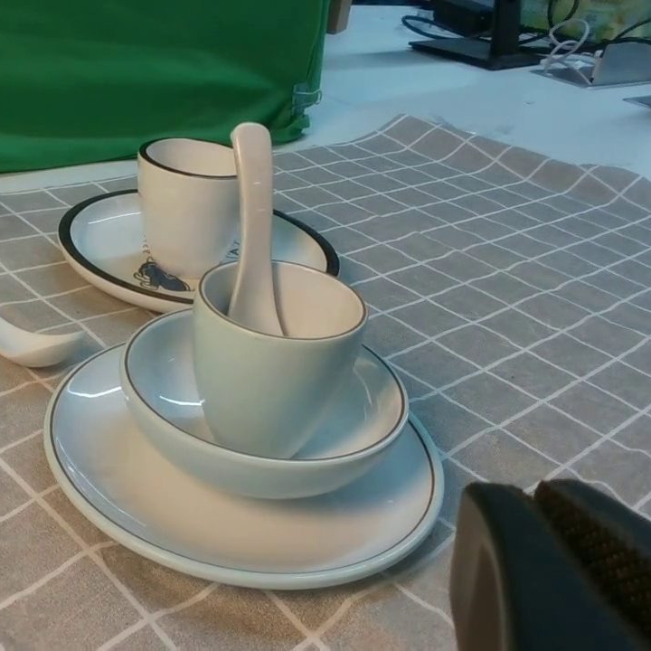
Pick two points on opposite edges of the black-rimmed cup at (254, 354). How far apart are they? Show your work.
Actual size ~ 6.6 cm
Opposite edges: (193, 344), (350, 372)
Size in pixels = sqrt((350 - 193)**2 + (372 - 344)**2) = 159 px
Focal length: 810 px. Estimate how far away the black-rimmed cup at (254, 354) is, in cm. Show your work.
Distance = focal length * actual size / size in pixels = 810 * 6.6 / 159 = 33.6 cm
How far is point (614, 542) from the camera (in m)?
0.10
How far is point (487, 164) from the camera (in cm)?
86.6
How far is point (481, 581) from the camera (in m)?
0.10
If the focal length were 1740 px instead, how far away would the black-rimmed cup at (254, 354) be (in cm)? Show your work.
Distance = focal length * actual size / size in pixels = 1740 * 6.6 / 159 = 72.2 cm
